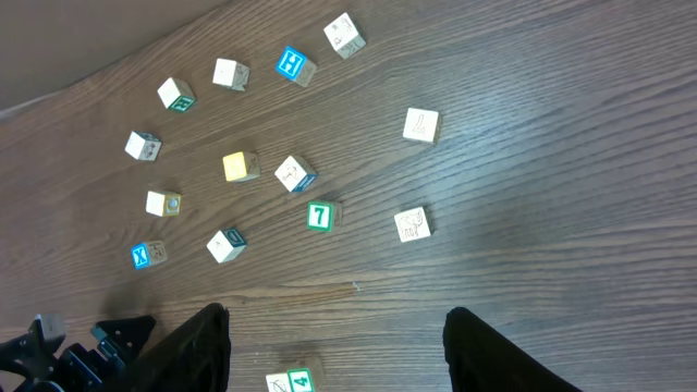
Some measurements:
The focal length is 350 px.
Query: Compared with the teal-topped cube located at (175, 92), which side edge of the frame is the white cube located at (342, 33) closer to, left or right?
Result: right
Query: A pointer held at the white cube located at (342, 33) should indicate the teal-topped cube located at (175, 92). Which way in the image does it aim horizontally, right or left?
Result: left
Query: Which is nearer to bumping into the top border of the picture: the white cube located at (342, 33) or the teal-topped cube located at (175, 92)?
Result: the white cube
